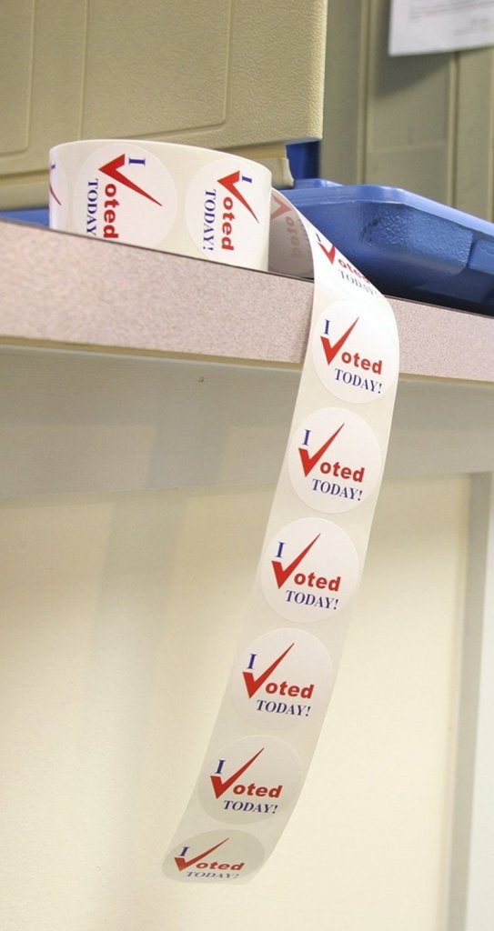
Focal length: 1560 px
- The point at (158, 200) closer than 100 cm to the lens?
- Yes
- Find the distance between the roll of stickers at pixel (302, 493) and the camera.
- 71.5 cm
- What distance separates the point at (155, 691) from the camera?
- 89.5 cm
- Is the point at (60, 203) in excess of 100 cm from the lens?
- No
